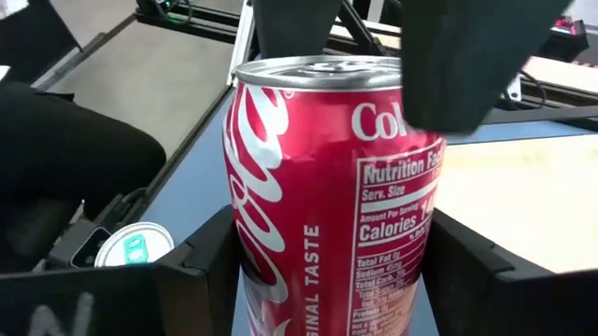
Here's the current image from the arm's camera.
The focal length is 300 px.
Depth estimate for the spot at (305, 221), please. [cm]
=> 6.9 centimeters.
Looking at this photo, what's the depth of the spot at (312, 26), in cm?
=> 12.3 centimeters or so.
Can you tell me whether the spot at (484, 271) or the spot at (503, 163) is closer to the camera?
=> The spot at (484, 271) sits closer.
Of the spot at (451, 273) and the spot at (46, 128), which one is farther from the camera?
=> I think the spot at (46, 128).
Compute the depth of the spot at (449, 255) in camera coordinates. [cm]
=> The spot at (449, 255) sits about 7.8 centimeters away.
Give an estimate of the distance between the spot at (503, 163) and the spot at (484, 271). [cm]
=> Around 21.1 centimeters, point to point.
